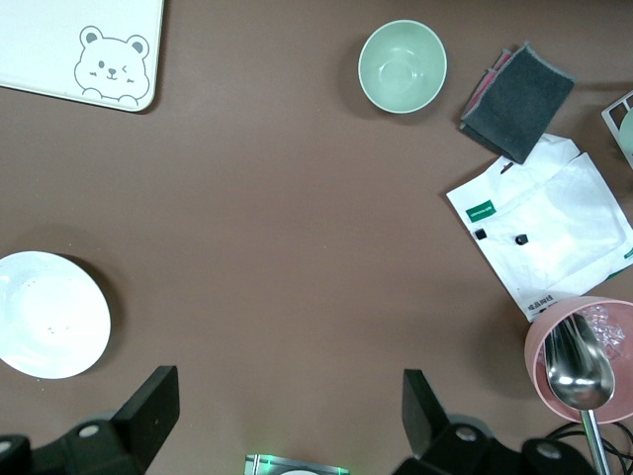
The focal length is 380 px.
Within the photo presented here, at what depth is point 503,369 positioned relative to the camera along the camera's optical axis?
0.659 metres

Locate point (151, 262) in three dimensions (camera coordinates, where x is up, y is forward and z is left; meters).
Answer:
(-0.039, 0.640, 0.280)

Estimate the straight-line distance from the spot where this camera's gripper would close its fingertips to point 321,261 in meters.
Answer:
0.467

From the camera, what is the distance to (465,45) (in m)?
0.558

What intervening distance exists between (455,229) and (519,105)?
0.669ft

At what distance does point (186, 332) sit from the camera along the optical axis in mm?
663

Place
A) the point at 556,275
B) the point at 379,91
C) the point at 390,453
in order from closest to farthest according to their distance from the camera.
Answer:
the point at 379,91
the point at 556,275
the point at 390,453

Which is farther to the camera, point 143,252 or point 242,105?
point 143,252

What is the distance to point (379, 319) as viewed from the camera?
647mm

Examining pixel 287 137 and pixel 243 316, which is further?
pixel 243 316

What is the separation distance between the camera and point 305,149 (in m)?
0.595

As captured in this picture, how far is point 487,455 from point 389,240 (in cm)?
52.9

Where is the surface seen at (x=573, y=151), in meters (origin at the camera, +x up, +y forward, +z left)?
(0.134, 0.581, -0.389)

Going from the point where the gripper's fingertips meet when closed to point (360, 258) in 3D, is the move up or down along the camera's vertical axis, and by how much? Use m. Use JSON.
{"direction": "up", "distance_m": 0.028}

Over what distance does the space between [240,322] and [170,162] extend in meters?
0.287

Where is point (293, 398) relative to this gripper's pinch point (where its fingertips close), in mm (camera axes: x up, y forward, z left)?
(-224, 518, 35)

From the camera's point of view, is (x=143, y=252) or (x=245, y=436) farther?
(x=245, y=436)

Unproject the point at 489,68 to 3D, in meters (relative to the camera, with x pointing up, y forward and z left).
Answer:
(0.253, 0.563, -0.252)

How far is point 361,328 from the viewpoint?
65.1cm

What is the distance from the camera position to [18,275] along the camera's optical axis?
24.93 inches

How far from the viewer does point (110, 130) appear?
59.8 cm

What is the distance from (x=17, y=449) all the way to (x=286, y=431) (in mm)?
668

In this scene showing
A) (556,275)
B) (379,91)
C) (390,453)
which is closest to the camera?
(379,91)

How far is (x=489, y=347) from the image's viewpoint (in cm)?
65.2

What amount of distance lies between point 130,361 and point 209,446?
21.6 centimetres

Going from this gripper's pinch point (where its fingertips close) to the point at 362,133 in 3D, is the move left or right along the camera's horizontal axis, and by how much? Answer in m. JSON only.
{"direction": "right", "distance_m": 0.077}

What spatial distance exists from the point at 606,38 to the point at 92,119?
78.0 cm
